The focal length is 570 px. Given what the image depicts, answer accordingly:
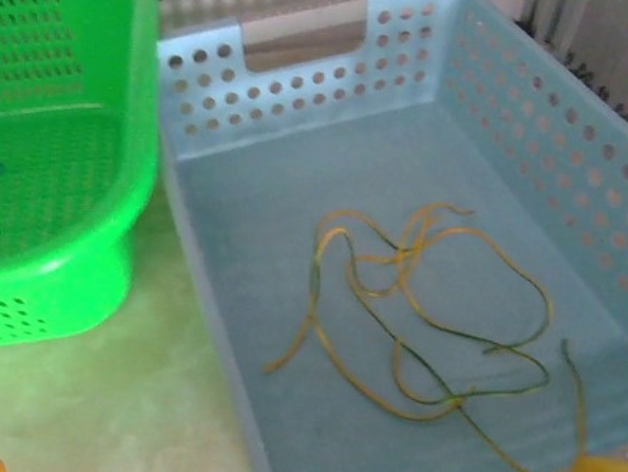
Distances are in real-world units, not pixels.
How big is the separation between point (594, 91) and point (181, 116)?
1.138ft

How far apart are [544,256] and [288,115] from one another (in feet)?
0.602

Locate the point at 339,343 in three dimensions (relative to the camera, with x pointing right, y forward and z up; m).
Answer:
(0.012, 0.284, -0.054)

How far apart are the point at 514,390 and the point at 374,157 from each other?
17.5cm

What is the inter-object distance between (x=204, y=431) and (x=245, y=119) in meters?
0.204

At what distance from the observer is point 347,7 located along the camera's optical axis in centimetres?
35.0

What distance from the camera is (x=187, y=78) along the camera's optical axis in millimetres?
340

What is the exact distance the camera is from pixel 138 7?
32.1cm

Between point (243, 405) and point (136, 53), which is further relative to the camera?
point (136, 53)

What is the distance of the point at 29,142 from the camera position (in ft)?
1.261

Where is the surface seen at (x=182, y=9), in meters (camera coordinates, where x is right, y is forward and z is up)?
(-0.108, 0.468, 0.185)

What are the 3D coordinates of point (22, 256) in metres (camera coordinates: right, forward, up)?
(-0.108, 0.203, -0.007)

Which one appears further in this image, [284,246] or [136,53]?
[284,246]

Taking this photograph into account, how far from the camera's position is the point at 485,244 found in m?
0.326

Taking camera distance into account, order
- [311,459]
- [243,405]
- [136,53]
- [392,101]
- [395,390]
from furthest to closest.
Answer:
[392,101]
[136,53]
[395,390]
[311,459]
[243,405]

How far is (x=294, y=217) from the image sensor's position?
34.1 cm

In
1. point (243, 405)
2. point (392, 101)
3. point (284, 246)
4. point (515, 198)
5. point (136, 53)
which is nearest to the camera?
point (243, 405)

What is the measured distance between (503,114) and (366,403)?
0.644 ft

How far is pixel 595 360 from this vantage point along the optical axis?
0.276 metres

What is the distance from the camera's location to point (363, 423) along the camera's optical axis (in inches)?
10.08

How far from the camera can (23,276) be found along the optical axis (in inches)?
7.82

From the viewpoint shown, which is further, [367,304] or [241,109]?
[241,109]

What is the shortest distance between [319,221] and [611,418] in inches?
7.11
